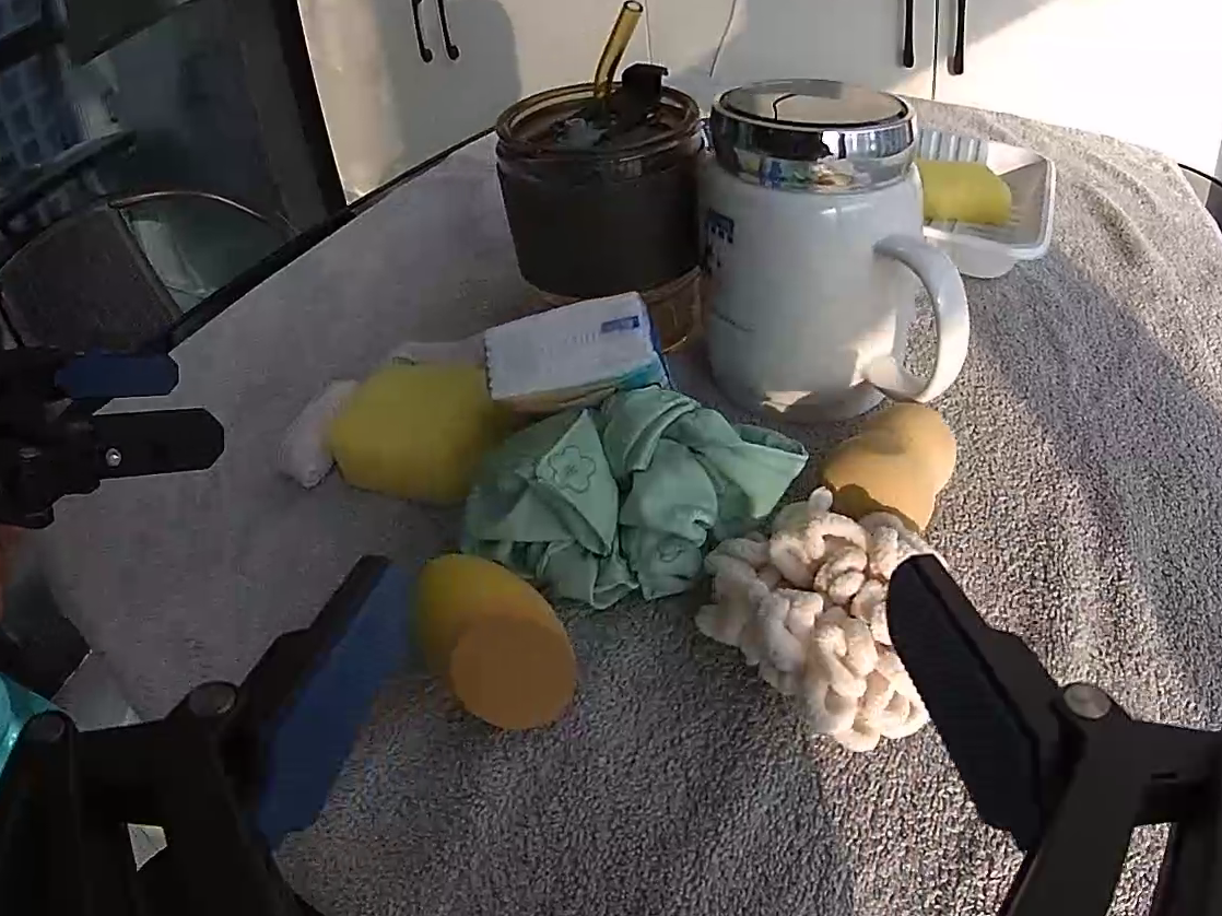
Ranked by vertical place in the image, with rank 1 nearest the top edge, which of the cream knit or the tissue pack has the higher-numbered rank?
the cream knit
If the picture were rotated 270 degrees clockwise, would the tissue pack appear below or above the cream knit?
below
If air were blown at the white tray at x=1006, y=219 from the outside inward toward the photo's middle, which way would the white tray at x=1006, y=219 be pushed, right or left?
left
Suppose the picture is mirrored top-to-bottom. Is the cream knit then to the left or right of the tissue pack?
right
